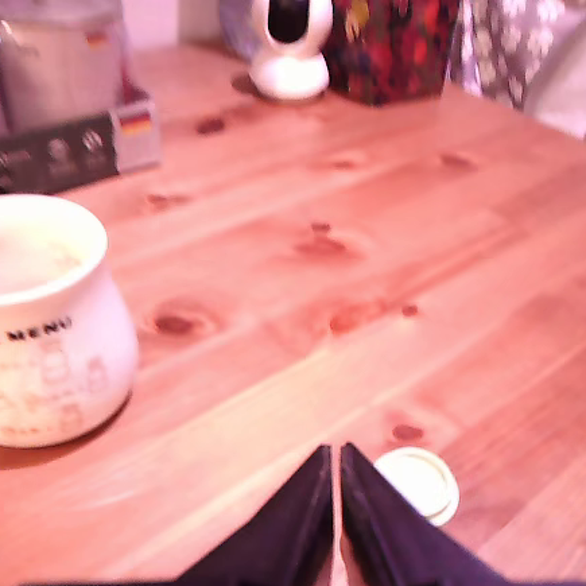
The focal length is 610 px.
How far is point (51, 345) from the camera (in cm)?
25.6
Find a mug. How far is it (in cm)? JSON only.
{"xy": [16, 317], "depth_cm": 24.1}
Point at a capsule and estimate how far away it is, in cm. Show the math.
Pixel: (420, 482)
Edges: (395, 450), (454, 511)
Apparent size = sqrt((454 - 395)^2 + (511 - 450)^2) = 85 px
Actual size ≈ 3.3 cm
Distance = focal length * actual size / apparent size = 610 * 3.3 / 85 = 23.7 cm
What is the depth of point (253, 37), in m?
0.716
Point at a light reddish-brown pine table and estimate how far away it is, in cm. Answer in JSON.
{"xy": [522, 298], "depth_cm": 41.6}
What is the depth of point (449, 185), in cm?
53.2
